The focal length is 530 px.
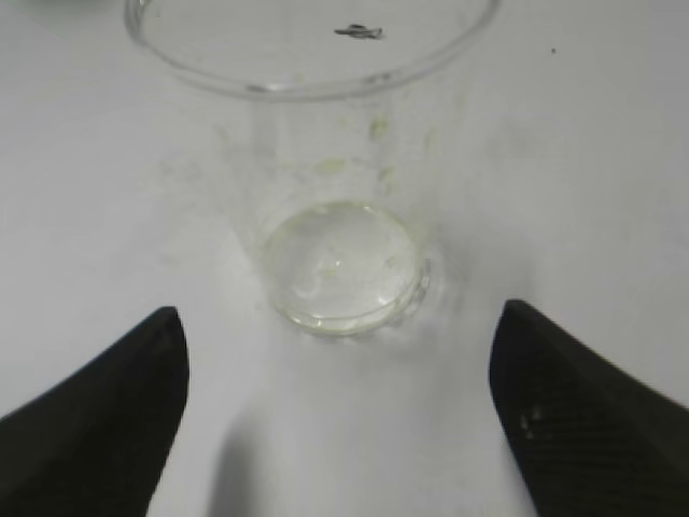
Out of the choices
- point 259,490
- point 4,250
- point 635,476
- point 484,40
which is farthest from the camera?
point 484,40

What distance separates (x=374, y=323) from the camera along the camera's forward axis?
158 millimetres

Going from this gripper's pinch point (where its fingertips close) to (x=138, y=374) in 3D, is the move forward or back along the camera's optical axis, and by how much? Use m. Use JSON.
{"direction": "back", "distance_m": 0.028}

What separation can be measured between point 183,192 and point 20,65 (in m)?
0.131

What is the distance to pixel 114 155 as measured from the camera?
8.33 inches

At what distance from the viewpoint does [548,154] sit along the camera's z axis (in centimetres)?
20.1

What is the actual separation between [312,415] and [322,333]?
2.4 centimetres

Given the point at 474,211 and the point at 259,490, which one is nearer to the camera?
the point at 259,490

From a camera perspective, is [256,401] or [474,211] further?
[474,211]

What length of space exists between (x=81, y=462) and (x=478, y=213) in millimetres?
144

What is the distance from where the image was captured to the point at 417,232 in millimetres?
180

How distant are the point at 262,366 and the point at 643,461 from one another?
10.4 cm

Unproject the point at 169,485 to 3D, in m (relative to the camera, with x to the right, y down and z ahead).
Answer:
(-0.044, 0.061, 0.132)

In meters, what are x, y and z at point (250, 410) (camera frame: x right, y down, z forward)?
(-0.026, 0.046, 0.143)

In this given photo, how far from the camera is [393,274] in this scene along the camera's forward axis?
0.556ft

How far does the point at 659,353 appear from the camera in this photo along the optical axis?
0.488 ft

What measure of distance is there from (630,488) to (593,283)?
10.2 centimetres

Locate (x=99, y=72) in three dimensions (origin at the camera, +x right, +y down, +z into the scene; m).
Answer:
(-0.116, -0.078, 0.249)

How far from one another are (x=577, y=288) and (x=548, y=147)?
6.5cm

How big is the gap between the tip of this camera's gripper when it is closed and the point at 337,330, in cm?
3.6

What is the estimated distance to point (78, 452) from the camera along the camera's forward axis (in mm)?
72

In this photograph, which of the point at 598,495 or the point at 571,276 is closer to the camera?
the point at 598,495

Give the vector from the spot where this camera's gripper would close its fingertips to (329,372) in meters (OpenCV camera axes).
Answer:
(-0.004, 0.012, 0.028)

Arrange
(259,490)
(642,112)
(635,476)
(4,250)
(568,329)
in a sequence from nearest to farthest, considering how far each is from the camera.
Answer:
(635,476) → (259,490) → (568,329) → (4,250) → (642,112)

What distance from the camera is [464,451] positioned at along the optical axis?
0.440ft

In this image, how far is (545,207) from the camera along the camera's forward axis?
0.184m

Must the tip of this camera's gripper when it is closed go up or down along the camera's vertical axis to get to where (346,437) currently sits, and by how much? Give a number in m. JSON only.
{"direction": "down", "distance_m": 0.026}
